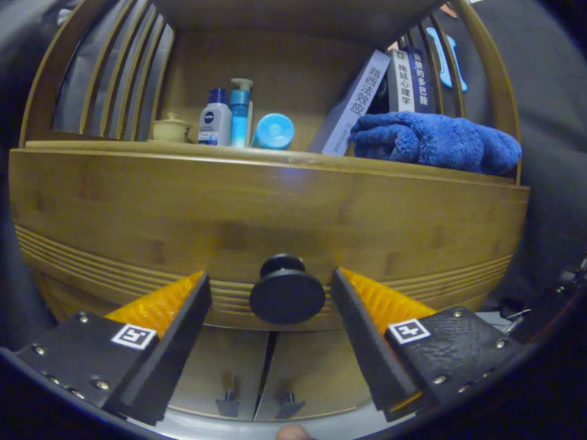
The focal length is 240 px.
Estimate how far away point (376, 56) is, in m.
0.33
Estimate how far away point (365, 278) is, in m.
0.12
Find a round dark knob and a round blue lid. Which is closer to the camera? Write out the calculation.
Round dark knob: at (286, 290), depth ≈ 10.4 cm
Round blue lid: at (274, 132), depth ≈ 18.4 cm
Compare the depths: 10.4 < 18.4
Closer: round dark knob
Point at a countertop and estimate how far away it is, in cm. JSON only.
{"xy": [105, 146], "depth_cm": 13.4}
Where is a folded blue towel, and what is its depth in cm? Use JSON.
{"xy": [434, 141], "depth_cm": 14.9}
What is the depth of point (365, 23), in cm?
37.5
